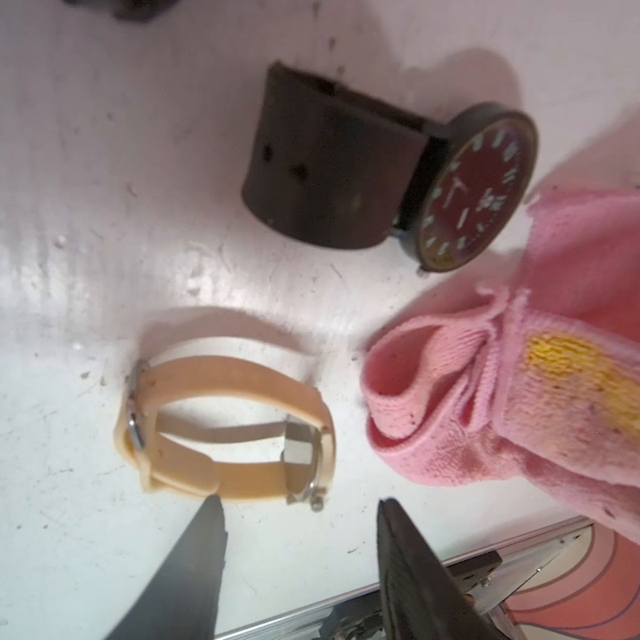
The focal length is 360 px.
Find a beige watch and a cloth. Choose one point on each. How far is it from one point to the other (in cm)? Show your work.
Beige watch: pixel (179, 470), depth ≈ 11.0 cm
Cloth: pixel (620, 381), depth ≈ 10.6 cm
Difference in the image plane ≈ 13.5 cm
Depth difference = 11.0 − 10.6 = 0.4 cm
Straight-line distance = √(difference in the image plane² + depth difference²) = √(13.5² + 0.4²) = 13.5 cm
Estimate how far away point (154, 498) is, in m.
0.139
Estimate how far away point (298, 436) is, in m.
0.126
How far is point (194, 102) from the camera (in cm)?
7.1
